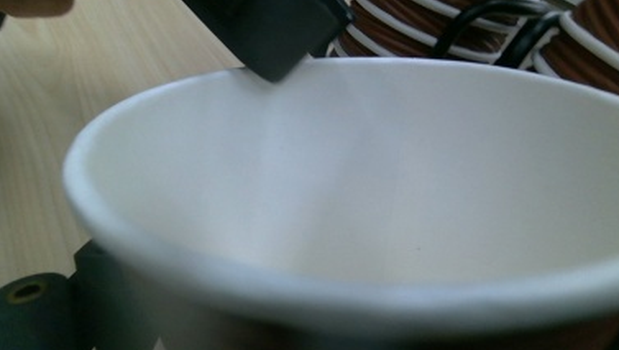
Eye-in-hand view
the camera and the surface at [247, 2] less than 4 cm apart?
No
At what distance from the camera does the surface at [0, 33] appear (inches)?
Roughly 9.1 in
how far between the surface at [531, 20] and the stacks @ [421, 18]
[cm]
Roughly 4.3 cm
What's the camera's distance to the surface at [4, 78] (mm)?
Roughly 204 mm
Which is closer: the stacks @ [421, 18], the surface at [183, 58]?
The stacks @ [421, 18]
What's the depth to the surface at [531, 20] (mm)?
Roughly 135 mm
